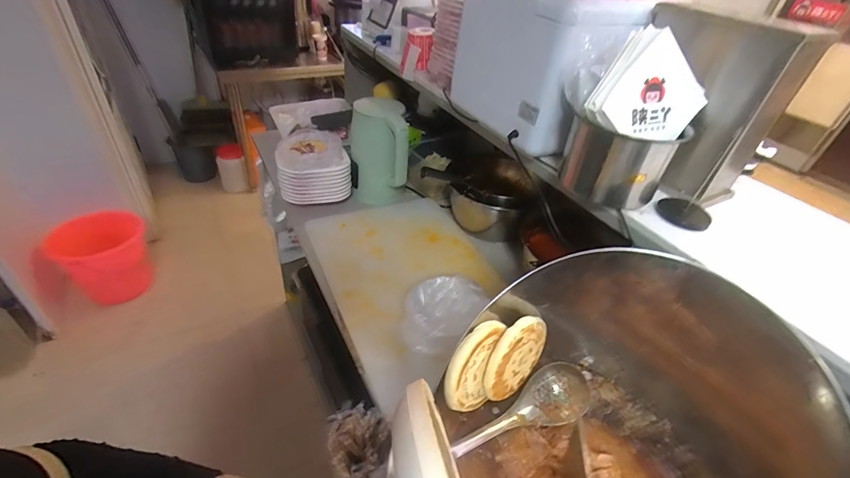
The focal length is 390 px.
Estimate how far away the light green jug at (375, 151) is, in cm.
103.8
